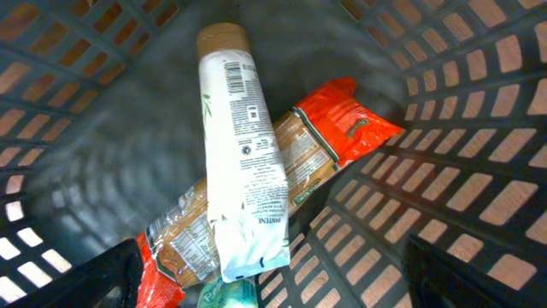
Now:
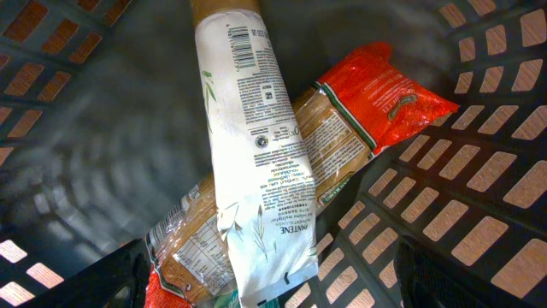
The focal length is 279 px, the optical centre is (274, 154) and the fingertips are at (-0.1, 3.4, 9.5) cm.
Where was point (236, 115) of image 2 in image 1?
[227, 128]
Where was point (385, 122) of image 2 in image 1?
[346, 140]
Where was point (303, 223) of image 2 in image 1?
[277, 217]
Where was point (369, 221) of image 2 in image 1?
[342, 230]
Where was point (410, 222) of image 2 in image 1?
[376, 229]
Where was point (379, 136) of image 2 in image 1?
[341, 151]
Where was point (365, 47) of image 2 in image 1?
[333, 81]
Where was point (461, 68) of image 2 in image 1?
[409, 101]
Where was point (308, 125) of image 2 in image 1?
[285, 140]
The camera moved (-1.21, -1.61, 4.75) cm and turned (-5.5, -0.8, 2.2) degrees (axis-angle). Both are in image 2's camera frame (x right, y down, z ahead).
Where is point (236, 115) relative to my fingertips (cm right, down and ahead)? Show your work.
Same point in image 1: (227, 128)
Lens distortion: small, but the point shifts too little to triangulate reliably
Depth: about 17.6 cm
Right of the camera = (x - centre x) * depth / focal length = (236 - 274) * 17.6 / 279 = -2.4 cm
Down from the camera = (y - centre y) * depth / focal length = (115 - 154) * 17.6 / 279 = -2.5 cm
From the fingertips = (right, down, depth) - fingertips = (-2.4, -2.5, 17.6) - (-0.1, 3.4, 9.5) = (-2.3, -5.9, 8.1) cm
Between the fingers? no
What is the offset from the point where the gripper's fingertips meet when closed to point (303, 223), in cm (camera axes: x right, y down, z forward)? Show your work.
Same point in image 1: (277, 217)
Lens distortion: small
Without the rotation = (277, 217) rotated by (5.5, 0.8, -2.2) degrees = (283, 189)
Shift in y = 189 - 223 = -34 px
Pixels from centre = 189 - 154 = 35 px
Depth = (focal length * move down - pixels from centre * move ahead) / shift = (279 * (-1.61) - 35 * 4.75) / (-34) = (-449.19 - 166.25) / (-34) = -615.44 / (-34) = 18.1 cm
Right of the camera = (x - centre x) * depth / focal length = (303 - 274) * 18.1 / 279 = 1.9 cm
Down from the camera = (y - centre y) * depth / focal length = (223 - 154) * 18.1 / 279 = 4.5 cm
From the fingertips = (right, down, depth) - fingertips = (1.9, 4.5, 18.1) - (-0.1, 3.4, 9.5) = (2.0, 1.1, 8.6) cm
Between the fingers? no
